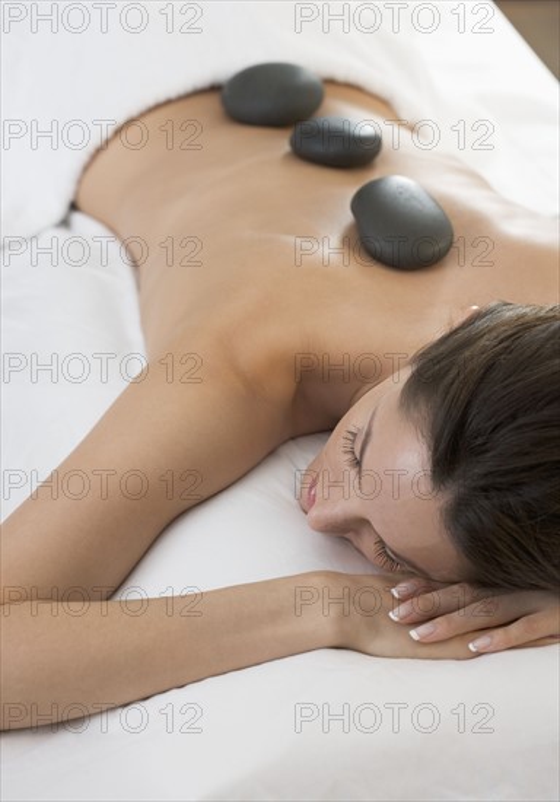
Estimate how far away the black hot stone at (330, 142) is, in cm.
155.5
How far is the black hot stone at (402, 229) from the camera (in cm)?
145.4
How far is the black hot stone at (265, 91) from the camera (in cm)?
162.2
